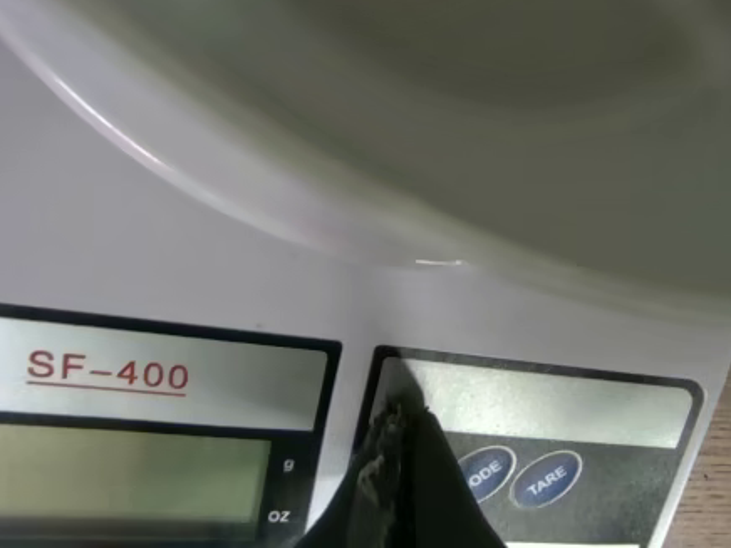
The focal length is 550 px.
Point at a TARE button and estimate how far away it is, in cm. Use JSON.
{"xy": [549, 481], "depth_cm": 10.7}
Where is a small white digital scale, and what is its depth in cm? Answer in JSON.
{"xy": [32, 230], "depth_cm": 7.6}
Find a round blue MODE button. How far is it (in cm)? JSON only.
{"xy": [487, 473], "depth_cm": 10.3}
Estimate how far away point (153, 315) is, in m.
0.082
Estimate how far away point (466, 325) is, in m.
0.094
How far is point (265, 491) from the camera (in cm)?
9.4
